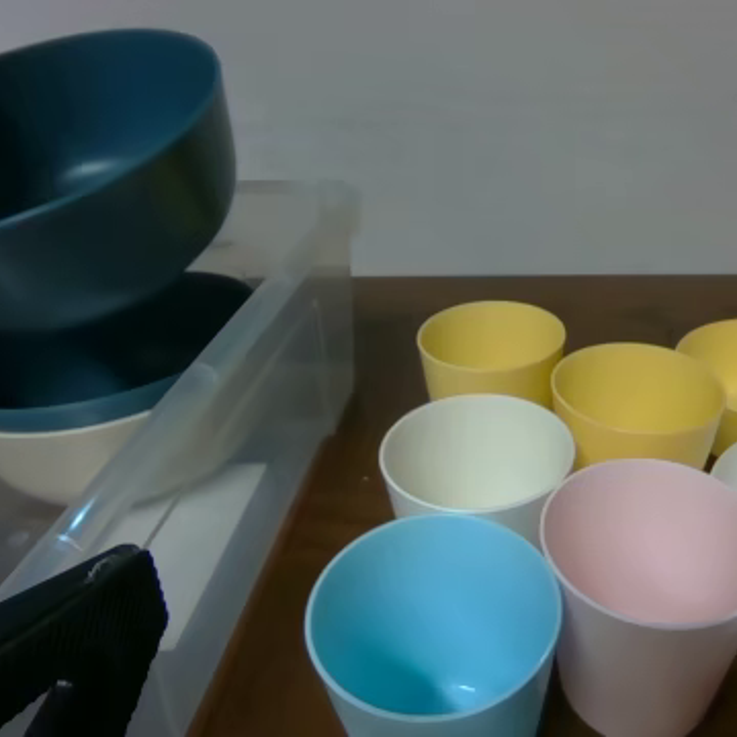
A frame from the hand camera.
The cream-white bowl seen at (15, 455) lies at roughly 30.8 centimeters from the camera.
The lateral shift required before the jaws line up with the cream-white bowl seen at (15, 455) is 21.4 centimeters to the left.
